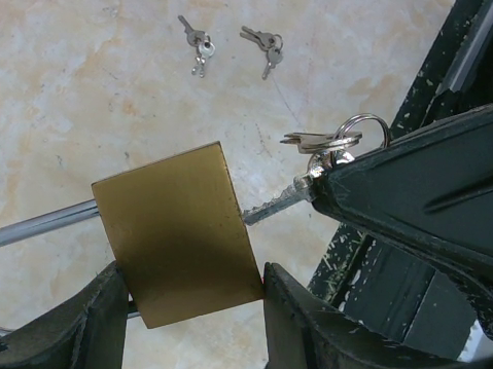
Query: What does the square brass padlock at 171,212 measure across?
Result: 4.4 centimetres
Query: which is deeper the square brass padlock at 171,212 or the thin silver key at 194,36
Result: the thin silver key
Query: what is distance between the square brass padlock at 171,212 and the thin silver key at 194,36
Result: 27.3 centimetres
